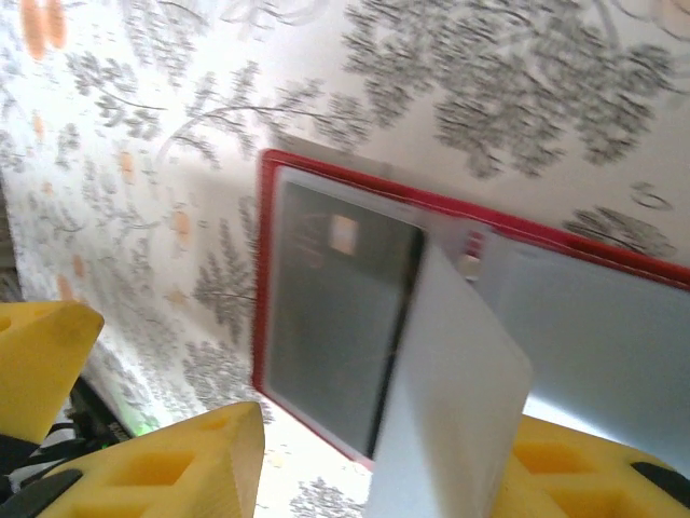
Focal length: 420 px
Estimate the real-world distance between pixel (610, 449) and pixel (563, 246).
4.6 cm
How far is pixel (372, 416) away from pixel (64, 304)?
11.9 cm
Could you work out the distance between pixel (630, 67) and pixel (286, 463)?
19.3 cm
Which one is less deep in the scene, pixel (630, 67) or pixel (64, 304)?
pixel (630, 67)
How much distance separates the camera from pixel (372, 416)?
13.7 cm
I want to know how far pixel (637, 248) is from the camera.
8.9 cm
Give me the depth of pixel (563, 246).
9.7 cm
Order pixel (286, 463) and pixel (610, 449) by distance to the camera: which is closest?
pixel (610, 449)
